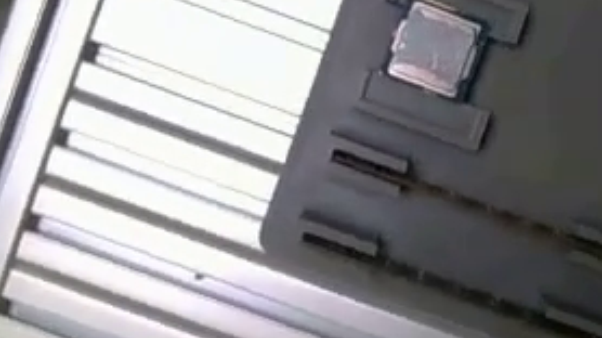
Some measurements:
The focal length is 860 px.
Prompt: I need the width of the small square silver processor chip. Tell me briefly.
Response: Close to 0.036m.

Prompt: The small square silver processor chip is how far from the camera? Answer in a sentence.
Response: I'd estimate 0.354m.

